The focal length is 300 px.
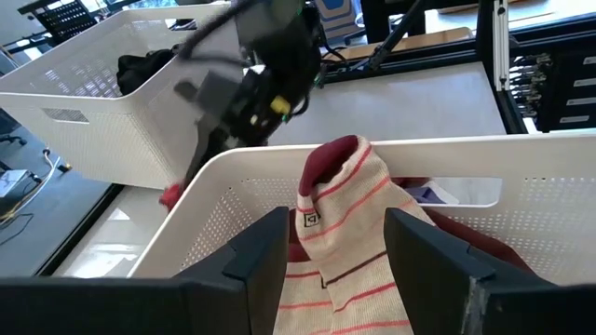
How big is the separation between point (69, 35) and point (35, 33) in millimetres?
1973

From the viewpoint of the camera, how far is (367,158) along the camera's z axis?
0.17 metres

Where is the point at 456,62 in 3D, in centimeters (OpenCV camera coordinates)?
(31.3, -21.6, 60.0)

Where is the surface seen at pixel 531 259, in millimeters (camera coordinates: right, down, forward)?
(156, 60, 201)

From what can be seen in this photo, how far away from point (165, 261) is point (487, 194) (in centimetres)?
37.4

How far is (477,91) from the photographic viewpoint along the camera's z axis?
0.53m

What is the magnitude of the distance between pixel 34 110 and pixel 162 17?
35.5 cm

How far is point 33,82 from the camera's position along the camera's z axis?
546 millimetres

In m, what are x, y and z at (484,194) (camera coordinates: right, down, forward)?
(0.232, 0.031, 0.378)

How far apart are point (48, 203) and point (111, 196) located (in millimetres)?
2495

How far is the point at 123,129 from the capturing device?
0.45 metres

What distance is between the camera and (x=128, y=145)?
47.9cm

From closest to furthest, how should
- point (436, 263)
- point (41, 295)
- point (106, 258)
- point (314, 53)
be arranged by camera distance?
1. point (41, 295)
2. point (436, 263)
3. point (314, 53)
4. point (106, 258)

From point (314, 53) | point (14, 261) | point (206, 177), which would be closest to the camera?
point (206, 177)

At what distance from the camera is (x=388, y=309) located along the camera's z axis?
15.4cm

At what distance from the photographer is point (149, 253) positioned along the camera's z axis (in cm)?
17.3

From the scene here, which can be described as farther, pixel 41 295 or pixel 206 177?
pixel 206 177

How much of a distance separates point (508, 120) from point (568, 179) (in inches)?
14.14

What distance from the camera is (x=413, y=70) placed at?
629 millimetres

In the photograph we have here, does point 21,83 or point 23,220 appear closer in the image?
point 21,83

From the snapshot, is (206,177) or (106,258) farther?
(106,258)

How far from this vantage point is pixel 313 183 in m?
0.18

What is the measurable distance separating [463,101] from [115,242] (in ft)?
2.14
